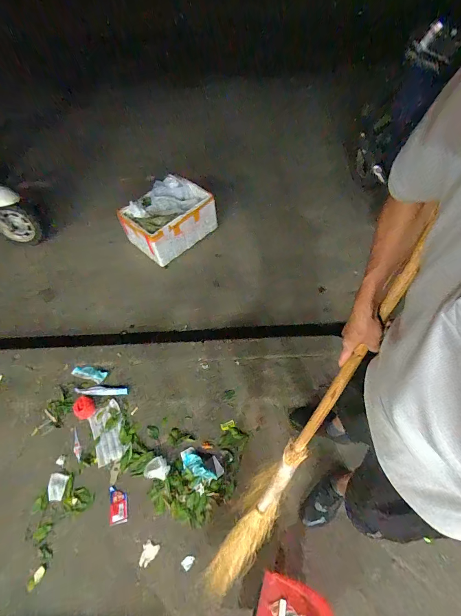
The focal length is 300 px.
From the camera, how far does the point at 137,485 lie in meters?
1.271

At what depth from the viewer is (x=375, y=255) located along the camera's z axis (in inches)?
21.03

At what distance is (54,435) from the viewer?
4.866ft

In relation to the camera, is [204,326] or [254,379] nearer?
[254,379]

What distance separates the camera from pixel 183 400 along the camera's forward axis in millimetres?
1494

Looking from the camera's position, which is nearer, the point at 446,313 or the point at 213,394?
the point at 446,313

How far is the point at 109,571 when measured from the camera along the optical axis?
1.119m

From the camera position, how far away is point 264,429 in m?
1.390

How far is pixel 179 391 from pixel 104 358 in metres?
0.492

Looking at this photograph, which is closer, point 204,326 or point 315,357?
point 315,357

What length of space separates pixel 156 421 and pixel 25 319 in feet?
3.940

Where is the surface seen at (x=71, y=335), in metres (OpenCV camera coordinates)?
(-1.114, 0.192, 2.062)

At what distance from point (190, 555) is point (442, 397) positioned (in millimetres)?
1243

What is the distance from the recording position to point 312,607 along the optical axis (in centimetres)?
91.4

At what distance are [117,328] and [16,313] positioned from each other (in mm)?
632

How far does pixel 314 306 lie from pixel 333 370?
1.715 ft

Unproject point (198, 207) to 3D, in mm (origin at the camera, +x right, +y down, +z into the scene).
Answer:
(-225, -706, 2074)

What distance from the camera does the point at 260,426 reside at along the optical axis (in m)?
1.402

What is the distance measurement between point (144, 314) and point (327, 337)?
4.699 feet

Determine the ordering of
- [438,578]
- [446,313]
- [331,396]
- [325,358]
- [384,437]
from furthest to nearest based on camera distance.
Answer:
[325,358]
[438,578]
[331,396]
[384,437]
[446,313]

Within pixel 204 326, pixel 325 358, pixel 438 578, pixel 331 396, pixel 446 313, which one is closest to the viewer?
pixel 446 313

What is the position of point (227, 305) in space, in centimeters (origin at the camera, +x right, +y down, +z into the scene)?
(-1.9, -1.6, 206.6)

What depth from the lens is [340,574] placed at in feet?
3.536
